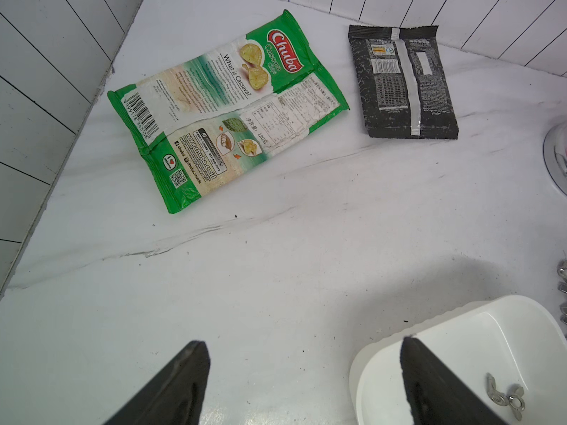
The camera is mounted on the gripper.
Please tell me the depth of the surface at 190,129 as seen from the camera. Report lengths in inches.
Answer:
12.2 in
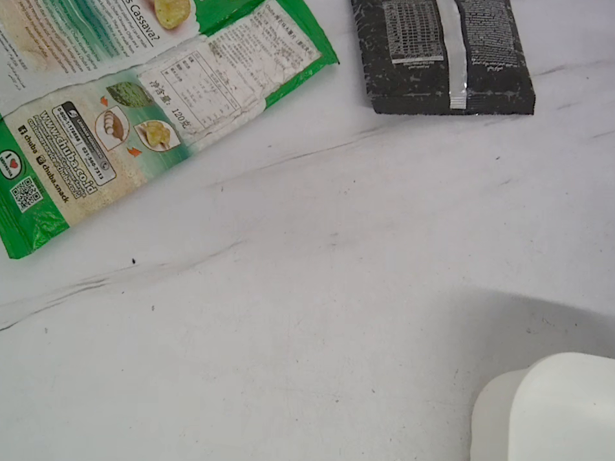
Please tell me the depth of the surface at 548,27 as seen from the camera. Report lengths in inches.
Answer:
17.8 in
